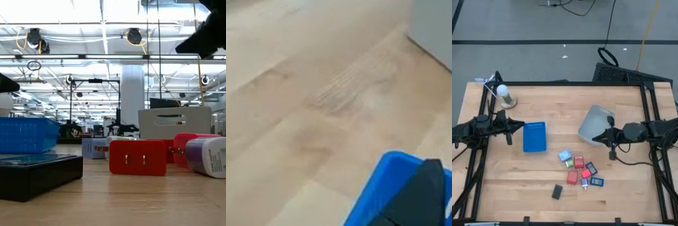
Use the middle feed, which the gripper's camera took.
Q: Find the distance between the spot at 449,189 and the camera.
A: 226 millimeters
Q: Checking: how far is the spot at 334,114 from my camera right now?
A: 350 millimeters
Q: The spot at 280,156 is how far from the camera?
A: 305 millimeters
